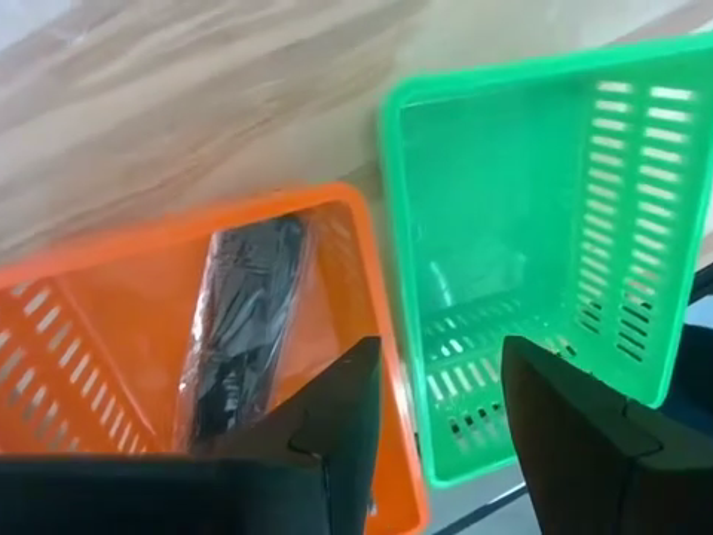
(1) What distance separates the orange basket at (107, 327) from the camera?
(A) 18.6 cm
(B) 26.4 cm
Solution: (A)
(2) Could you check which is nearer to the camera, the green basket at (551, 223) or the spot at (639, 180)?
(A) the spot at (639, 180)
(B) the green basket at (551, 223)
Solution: (A)
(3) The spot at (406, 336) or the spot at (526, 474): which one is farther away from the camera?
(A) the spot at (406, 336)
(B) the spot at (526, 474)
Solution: (A)
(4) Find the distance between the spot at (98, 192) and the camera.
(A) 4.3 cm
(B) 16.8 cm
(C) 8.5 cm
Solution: (B)
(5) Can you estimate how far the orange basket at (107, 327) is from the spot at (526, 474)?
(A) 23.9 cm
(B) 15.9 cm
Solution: (B)
